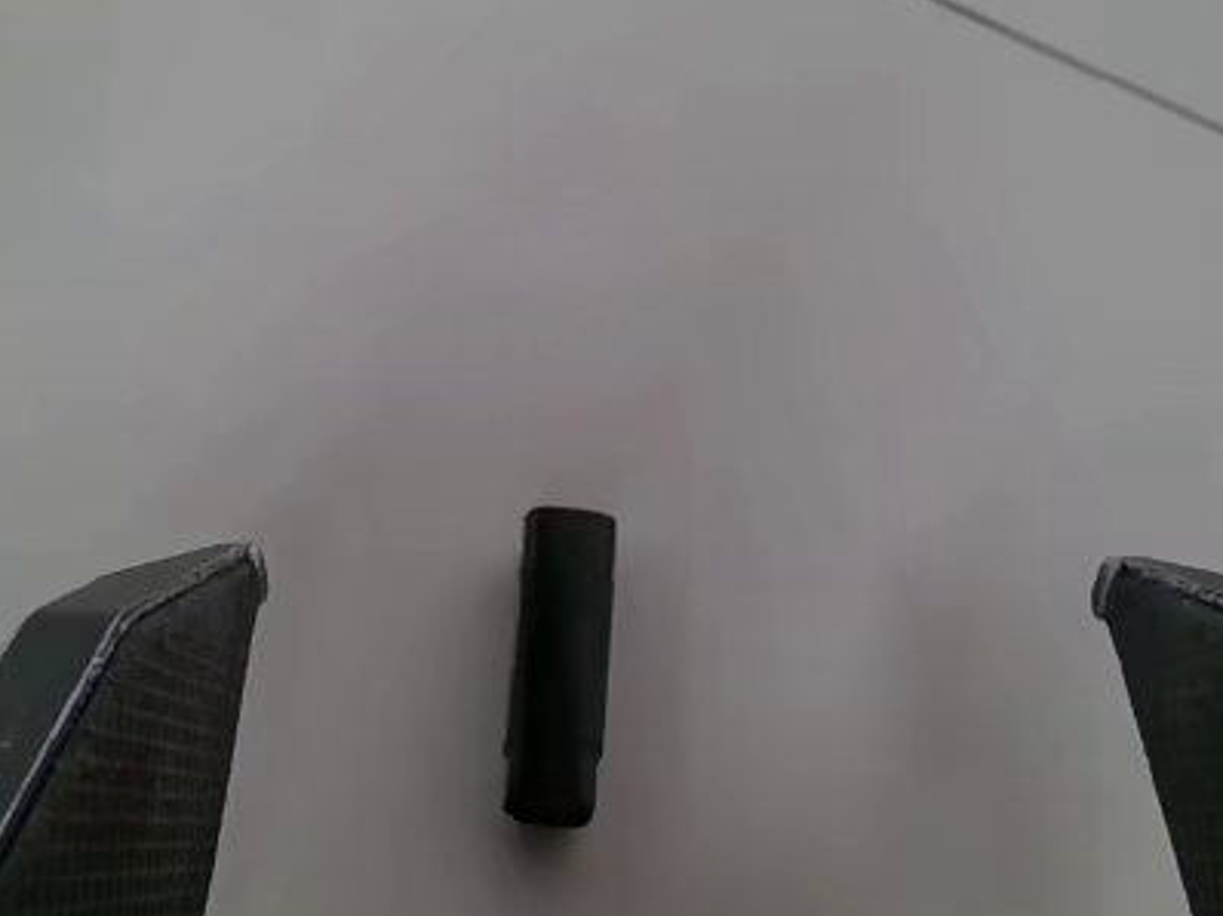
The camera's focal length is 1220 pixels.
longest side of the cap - 3.4 centimeters
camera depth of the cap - 12.5 centimeters
